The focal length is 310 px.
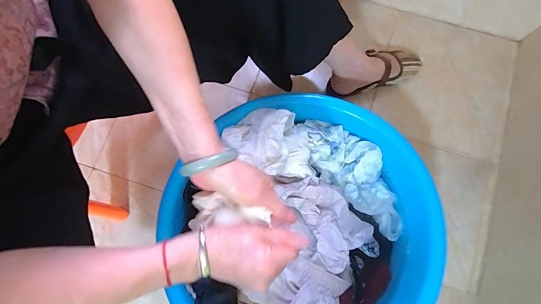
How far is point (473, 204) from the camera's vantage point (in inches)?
28.55

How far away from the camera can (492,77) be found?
2.543 feet

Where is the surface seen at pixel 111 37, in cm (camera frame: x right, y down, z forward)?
(-16.4, -11.9, 32.3)

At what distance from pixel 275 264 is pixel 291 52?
34.6 centimetres

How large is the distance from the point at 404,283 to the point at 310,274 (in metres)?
0.170

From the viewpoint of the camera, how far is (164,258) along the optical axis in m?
0.317

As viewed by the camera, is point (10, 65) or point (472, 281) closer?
point (10, 65)

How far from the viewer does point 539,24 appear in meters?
0.724

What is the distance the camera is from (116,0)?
0.293 meters

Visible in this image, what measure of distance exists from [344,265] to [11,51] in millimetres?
564

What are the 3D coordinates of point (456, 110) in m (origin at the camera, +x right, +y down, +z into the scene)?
(0.460, -0.102, 0.770)

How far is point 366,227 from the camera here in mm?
623

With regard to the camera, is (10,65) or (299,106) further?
(299,106)

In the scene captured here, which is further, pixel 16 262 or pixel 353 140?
pixel 353 140

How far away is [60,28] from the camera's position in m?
0.387

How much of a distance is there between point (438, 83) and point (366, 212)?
40.8 cm

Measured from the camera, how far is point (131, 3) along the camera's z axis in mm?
295

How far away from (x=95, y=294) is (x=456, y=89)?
85.1cm

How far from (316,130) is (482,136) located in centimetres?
43.4

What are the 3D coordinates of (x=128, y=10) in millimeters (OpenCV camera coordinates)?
(-135, -134, 296)

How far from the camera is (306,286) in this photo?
1.887 ft

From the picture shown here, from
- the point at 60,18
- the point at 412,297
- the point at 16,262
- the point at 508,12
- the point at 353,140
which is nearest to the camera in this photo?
the point at 16,262

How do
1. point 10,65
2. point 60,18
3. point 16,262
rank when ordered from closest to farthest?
1. point 10,65
2. point 16,262
3. point 60,18
